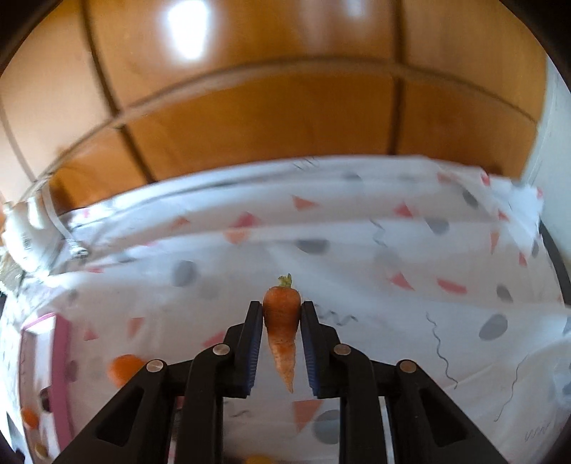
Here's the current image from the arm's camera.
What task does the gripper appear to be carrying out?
Picking up or moving a carrot
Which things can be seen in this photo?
A carrot, a black gripper, a patterned white cloth, a round orange object, a pink-sided container at the left edge and a brown wooden panel.
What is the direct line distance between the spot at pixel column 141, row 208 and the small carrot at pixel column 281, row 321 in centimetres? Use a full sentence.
The distance from the spot at pixel column 141, row 208 to the small carrot at pixel column 281, row 321 is 30.6 cm.
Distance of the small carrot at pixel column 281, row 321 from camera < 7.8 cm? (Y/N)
N
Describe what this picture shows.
A black two-fingered gripper is around an orange carrot above a white cloth with a scattered printed pattern, with a brown wooden surface behind it.
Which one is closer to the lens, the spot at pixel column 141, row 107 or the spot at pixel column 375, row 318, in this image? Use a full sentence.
Between the spot at pixel column 141, row 107 and the spot at pixel column 375, row 318, the lens is nearest to the spot at pixel column 375, row 318.
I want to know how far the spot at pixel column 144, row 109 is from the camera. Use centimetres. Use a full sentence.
The spot at pixel column 144, row 109 lies at roughly 21.4 cm from the camera.
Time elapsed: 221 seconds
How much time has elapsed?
221 seconds have elapsed.
